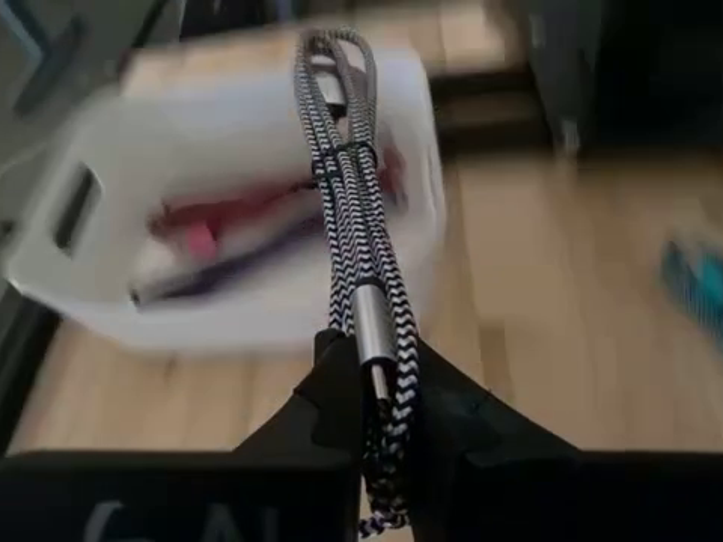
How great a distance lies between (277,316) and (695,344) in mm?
184

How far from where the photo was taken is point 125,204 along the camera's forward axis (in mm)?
295

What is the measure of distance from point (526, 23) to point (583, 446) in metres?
0.280

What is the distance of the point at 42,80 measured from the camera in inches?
83.15

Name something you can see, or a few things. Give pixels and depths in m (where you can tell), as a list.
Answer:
- silver plug (380, 322): 0.097 m
- grey braided cable (351, 197)

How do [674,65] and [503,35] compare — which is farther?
[503,35]

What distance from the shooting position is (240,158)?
0.293 metres

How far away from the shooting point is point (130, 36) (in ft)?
7.283

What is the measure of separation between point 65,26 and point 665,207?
9.499ft

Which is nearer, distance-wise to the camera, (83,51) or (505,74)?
(505,74)

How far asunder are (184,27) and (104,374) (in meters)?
1.829

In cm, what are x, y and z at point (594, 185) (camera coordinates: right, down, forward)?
(12.8, -4.7, 27.5)

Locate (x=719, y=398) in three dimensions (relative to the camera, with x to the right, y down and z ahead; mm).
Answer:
(147, 52, 205)

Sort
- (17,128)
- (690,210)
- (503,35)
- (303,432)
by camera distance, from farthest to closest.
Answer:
(17,128) → (503,35) → (690,210) → (303,432)

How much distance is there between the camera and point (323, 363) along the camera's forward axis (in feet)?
0.285

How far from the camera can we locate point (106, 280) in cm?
26.7

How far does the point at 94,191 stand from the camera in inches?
10.90

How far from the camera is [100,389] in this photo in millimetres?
249
